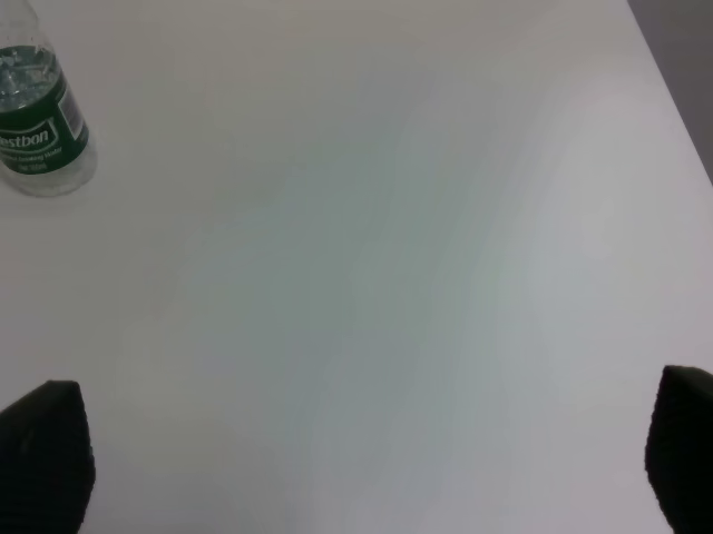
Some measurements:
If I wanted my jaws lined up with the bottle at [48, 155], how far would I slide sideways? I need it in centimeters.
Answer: left by 16.7 centimetres
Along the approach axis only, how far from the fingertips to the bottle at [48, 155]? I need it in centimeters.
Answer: 26.0 centimetres
